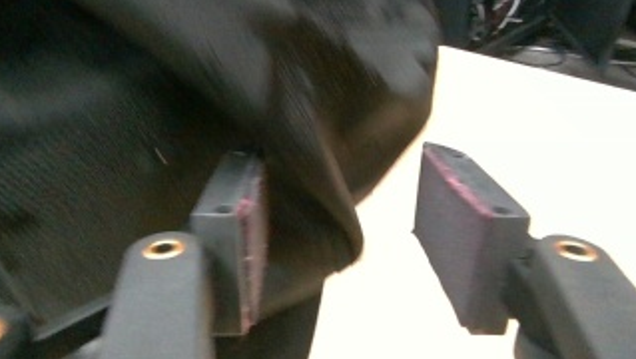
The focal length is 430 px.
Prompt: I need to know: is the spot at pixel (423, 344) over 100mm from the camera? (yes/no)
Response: Yes

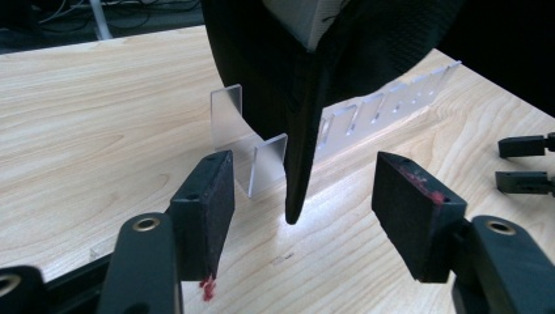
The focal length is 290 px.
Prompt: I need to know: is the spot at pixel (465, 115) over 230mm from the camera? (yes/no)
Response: Yes

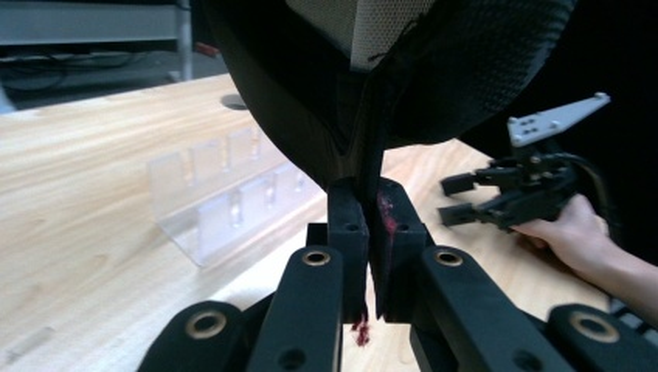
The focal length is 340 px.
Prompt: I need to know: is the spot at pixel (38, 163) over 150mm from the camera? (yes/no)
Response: Yes

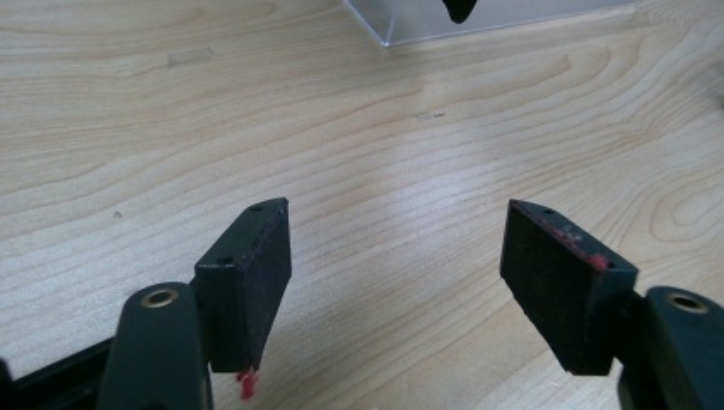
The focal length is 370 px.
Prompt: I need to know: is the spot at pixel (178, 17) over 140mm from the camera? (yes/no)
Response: Yes

